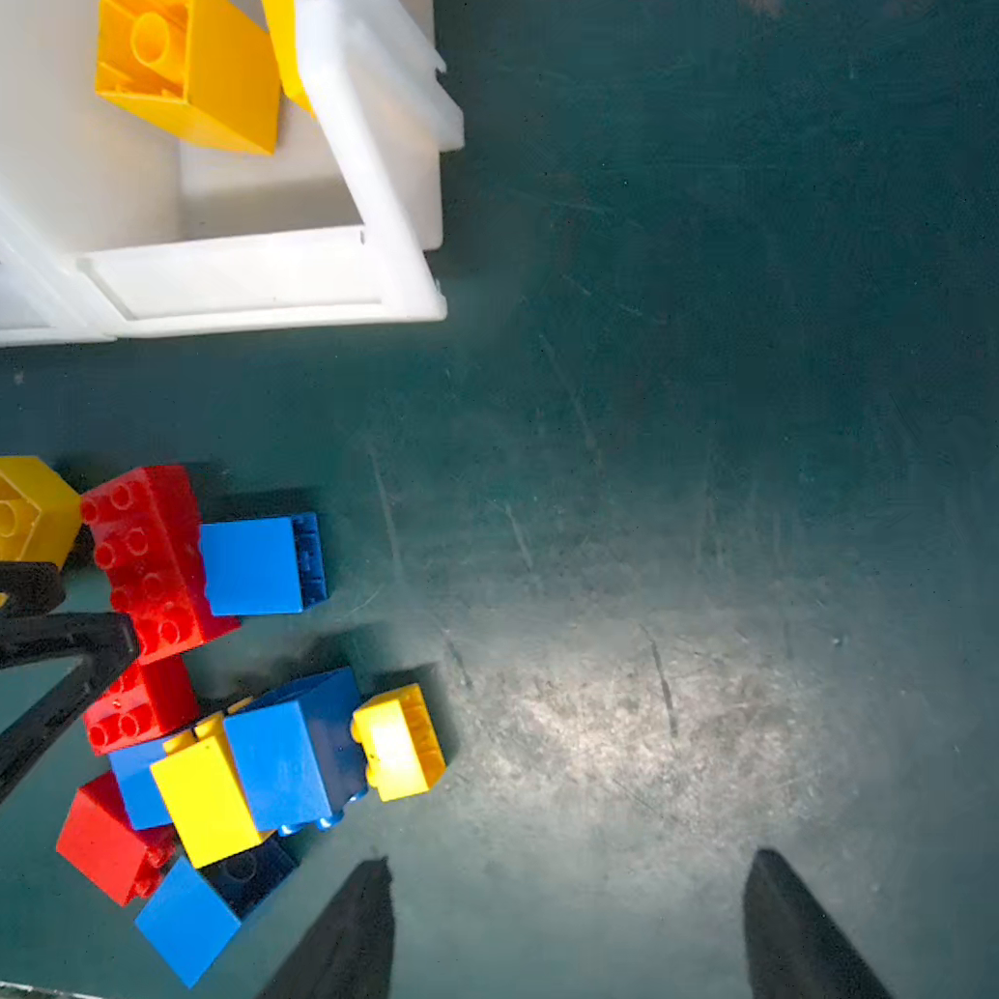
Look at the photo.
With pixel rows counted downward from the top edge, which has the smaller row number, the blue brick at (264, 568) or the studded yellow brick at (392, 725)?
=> The blue brick
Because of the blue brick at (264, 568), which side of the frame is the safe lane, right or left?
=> Right
